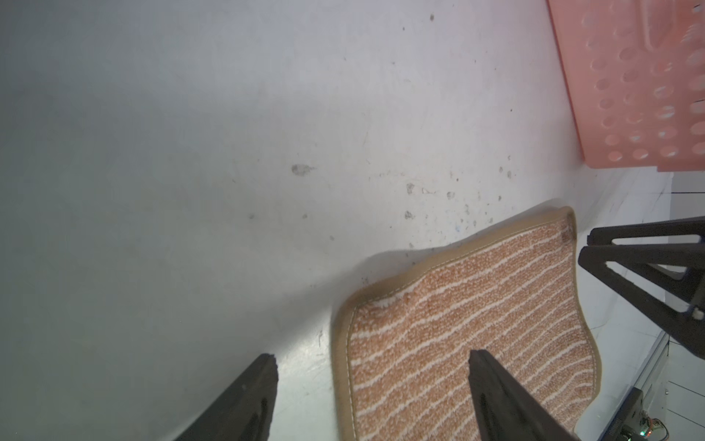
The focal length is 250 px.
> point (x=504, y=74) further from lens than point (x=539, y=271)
no
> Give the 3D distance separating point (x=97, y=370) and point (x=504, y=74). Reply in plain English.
It comes to 23.0 cm.
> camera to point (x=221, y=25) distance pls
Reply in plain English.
Estimated at 8.1 cm.
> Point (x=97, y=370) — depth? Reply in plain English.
About 7.4 cm from the camera.
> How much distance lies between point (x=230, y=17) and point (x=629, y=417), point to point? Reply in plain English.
Approximately 62.0 cm.
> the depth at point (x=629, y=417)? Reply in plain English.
I'd say 36.1 cm.
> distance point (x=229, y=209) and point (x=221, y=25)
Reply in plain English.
About 5.7 cm.
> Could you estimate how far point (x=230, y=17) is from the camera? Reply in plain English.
About 8.2 cm from the camera.
